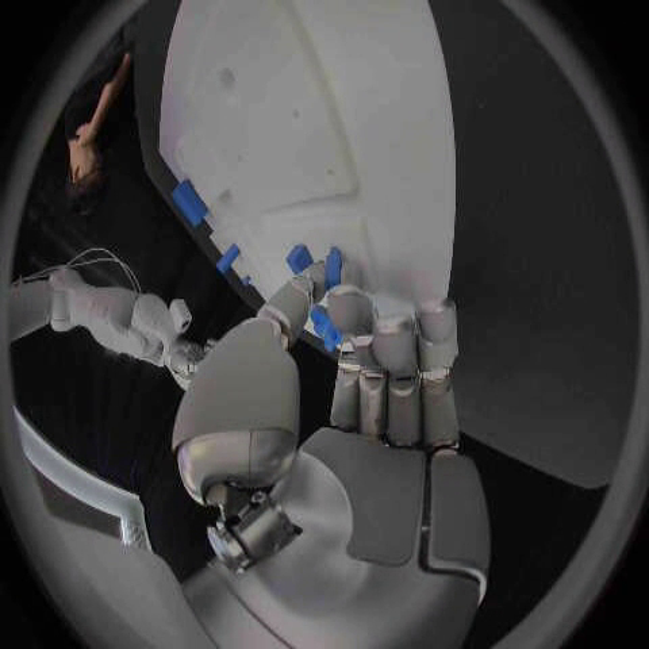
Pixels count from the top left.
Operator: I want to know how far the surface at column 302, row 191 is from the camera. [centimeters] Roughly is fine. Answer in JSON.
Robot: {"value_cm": 11}
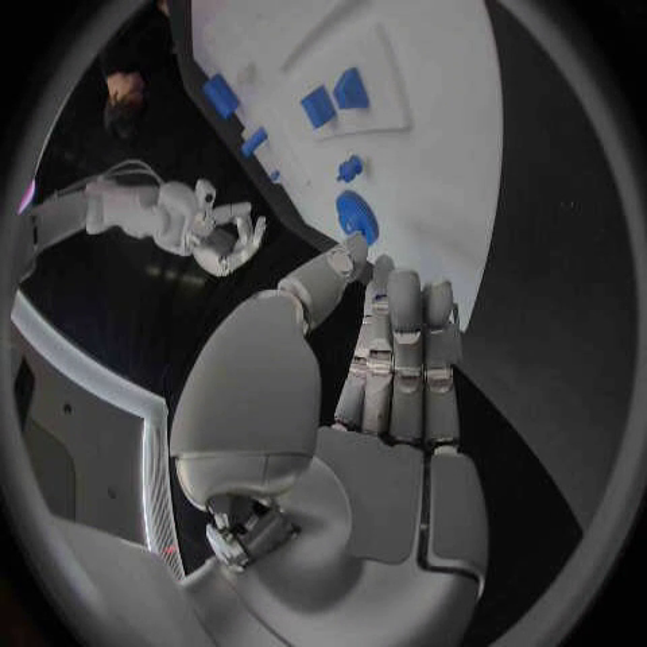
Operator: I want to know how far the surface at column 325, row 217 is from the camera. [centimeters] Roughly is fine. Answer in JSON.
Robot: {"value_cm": 30}
